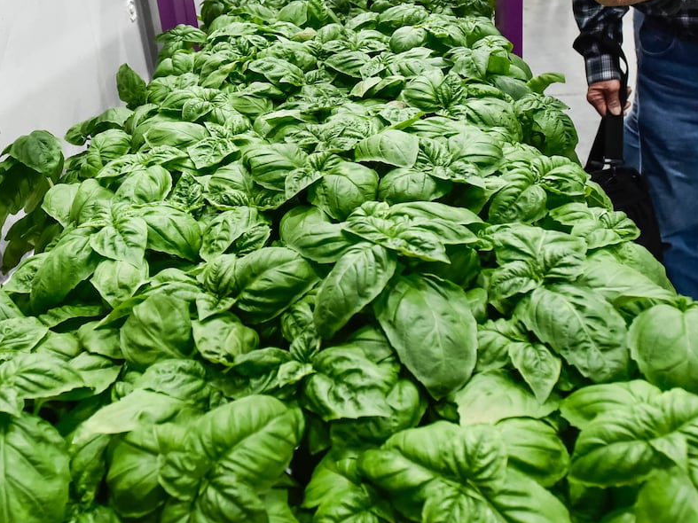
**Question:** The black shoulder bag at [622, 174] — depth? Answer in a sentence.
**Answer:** Relative to the camera, the black shoulder bag at [622, 174] sits at a depth of 2.60 metres.

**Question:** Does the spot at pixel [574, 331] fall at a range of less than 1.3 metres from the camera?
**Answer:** No

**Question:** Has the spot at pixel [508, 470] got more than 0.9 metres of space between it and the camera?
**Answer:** Yes

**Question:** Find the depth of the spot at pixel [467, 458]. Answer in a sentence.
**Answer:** From the lens, the spot at pixel [467, 458] is about 1.55 metres away.

